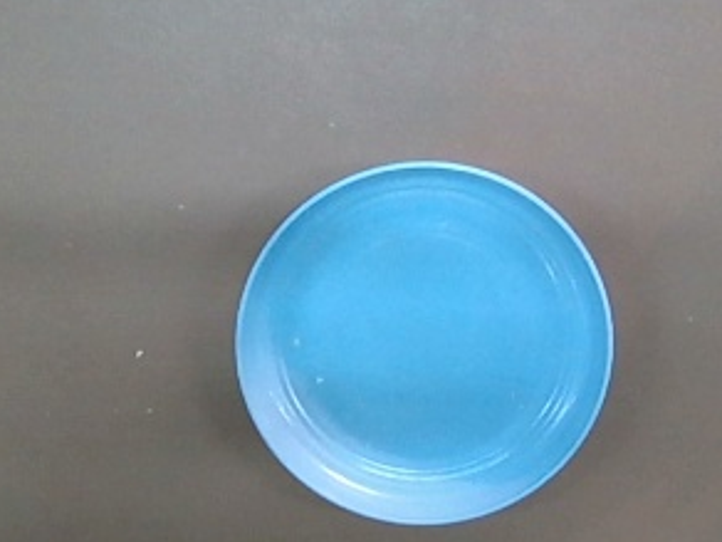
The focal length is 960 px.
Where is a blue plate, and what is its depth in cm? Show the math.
Location: (424, 337)
Endpoints: (236, 344), (611, 344)
Size in pixels = 611 − 236 = 375 px
Physical size ≈ 19.9 cm
Depth = focal length × physical size / size in pixels = 960 × 19.9 / 375 = 50.9 cm
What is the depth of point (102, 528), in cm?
55.2
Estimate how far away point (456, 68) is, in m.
0.497
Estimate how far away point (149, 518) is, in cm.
55.1
